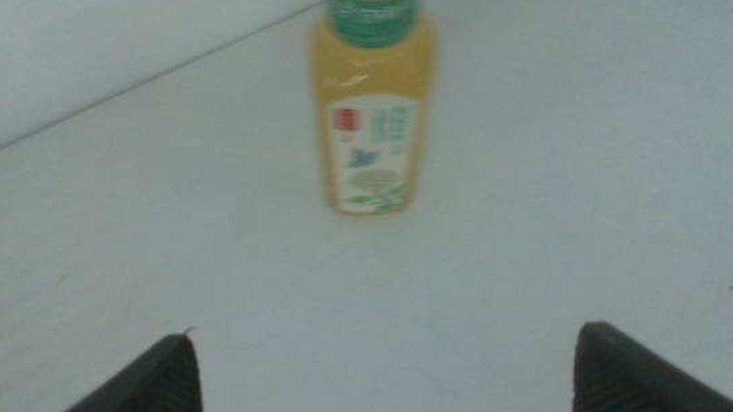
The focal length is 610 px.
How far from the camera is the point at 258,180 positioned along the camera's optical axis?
41.1 centimetres

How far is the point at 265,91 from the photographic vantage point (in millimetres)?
444

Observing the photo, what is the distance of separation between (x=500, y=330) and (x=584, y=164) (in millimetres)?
129

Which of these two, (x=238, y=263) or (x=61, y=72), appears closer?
(x=238, y=263)

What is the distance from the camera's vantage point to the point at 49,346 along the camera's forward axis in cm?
36.4

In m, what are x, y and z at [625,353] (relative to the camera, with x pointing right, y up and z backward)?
(0.042, -0.024, -0.099)

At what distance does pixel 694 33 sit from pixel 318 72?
320mm

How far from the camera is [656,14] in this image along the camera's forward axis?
1.516ft

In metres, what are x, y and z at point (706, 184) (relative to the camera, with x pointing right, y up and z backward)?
(0.219, 0.014, -0.396)

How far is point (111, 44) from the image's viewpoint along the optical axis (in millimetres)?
428

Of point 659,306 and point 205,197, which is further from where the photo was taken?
point 205,197

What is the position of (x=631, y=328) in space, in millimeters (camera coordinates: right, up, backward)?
(154, -71, -355)

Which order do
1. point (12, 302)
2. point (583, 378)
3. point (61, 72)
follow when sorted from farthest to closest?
point (61, 72) > point (12, 302) > point (583, 378)

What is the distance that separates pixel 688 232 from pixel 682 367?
8.7 centimetres

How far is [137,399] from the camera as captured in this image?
0.292 ft

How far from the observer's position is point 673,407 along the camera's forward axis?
0.275ft

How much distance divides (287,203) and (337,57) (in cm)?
15.0

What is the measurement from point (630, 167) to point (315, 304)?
0.734ft

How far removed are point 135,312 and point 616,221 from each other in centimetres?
30.3

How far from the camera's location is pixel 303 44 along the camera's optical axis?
46.2 centimetres

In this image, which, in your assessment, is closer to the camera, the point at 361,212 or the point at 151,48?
the point at 361,212

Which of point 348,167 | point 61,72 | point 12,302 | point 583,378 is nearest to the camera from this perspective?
point 583,378

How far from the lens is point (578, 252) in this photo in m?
0.378
